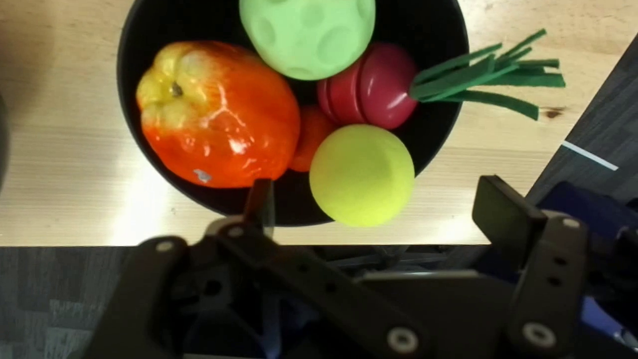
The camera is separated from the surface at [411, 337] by 68mm.
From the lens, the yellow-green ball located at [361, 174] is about 193mm away.
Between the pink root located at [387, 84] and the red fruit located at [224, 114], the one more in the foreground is the red fruit.
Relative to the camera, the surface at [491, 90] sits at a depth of 268mm.
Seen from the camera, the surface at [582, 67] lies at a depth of 266mm.
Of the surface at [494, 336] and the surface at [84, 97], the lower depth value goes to the surface at [494, 336].
